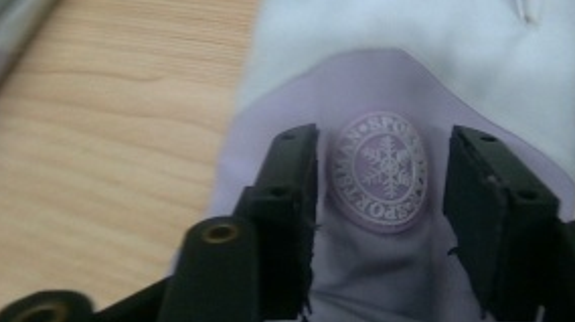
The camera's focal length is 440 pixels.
Let me know the depth of the round snowflake badge. Report lengths in cm.
9.7
What would you say the width of the round snowflake badge is? Report lengths in cm.
2.1
